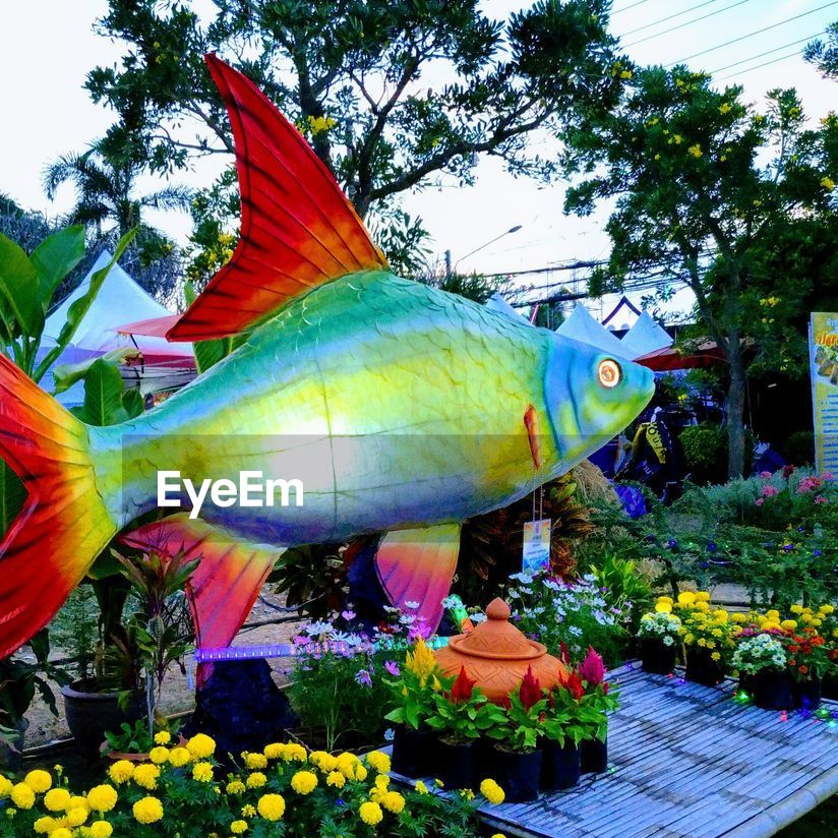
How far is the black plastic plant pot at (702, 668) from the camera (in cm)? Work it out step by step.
Edges: (704, 648), (704, 685)
Real span ≈ 15.8 cm
Span in the image = 685 − 648 = 37 px
Focal length ≈ 880 px
Depth = focal length × real span ÷ span in the image = 880 × 15.8 ÷ 37 = 375.8 cm
